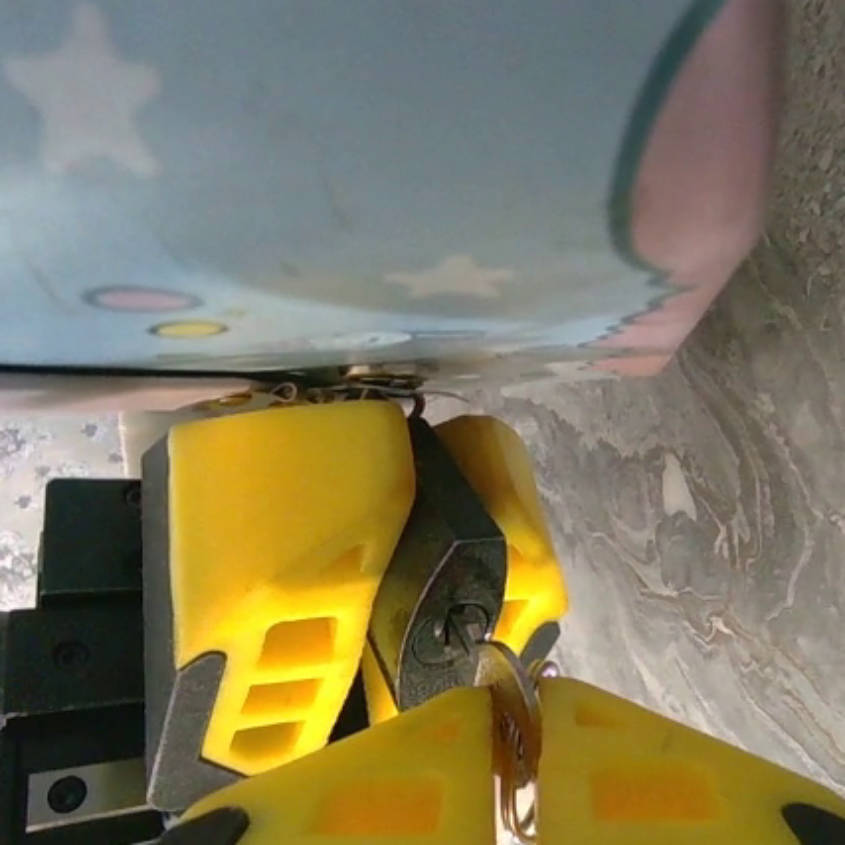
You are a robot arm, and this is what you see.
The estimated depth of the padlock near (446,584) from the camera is 9cm.
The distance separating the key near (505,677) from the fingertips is 1cm.
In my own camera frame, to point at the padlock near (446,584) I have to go up.
